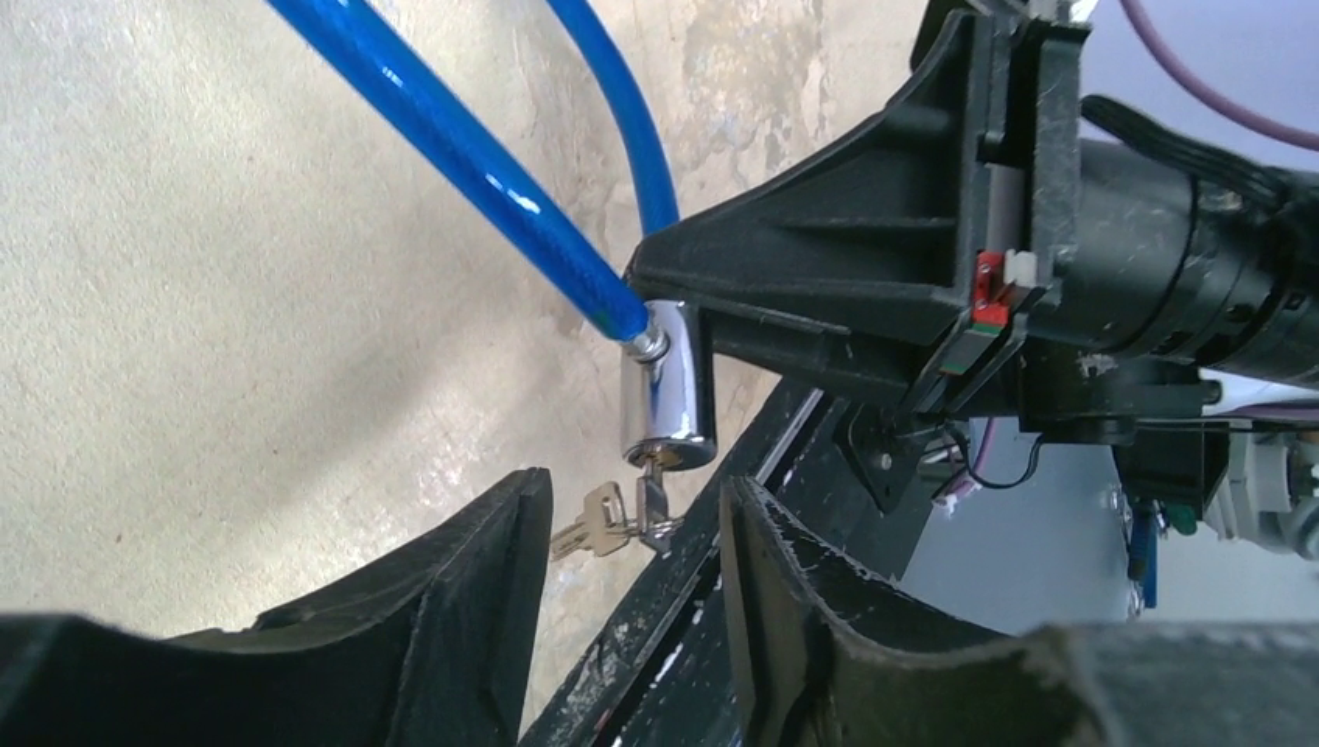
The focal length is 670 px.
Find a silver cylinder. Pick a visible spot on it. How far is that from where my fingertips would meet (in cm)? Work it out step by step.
Where the fingertips would meet: at (633, 489), depth ≈ 14.8 cm
Silver cylinder: at (666, 382), depth ≈ 16.4 cm
Forward = object depth − fingertip depth = 16.4 − 14.8 = 1.6 cm
Right of the fingertips ≈ 0.7 cm
Down from the fingertips ≈ -2.4 cm
Straight-line distance = √(forward² + right² + down²) = √(1.6² + 0.7² + (-2.4)²) = 3.0 cm
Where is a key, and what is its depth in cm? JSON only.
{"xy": [602, 529], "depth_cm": 17.5}
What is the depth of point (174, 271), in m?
0.179
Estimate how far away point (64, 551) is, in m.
0.161
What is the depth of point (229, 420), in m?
0.185
